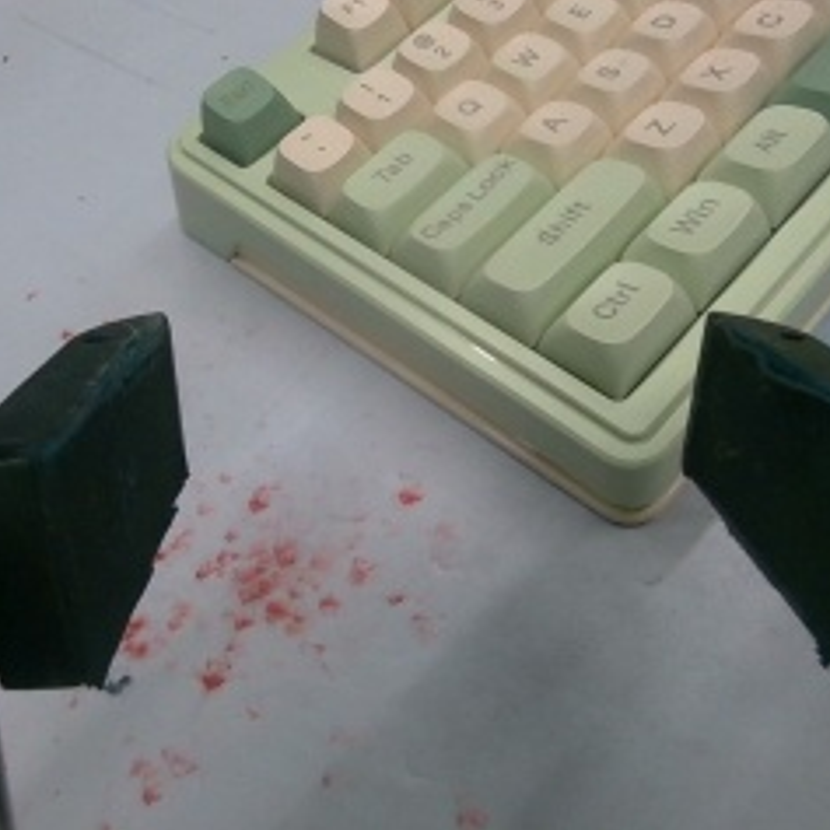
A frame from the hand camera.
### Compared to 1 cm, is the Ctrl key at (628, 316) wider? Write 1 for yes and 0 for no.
1

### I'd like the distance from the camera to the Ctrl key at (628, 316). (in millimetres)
approx. 127 mm

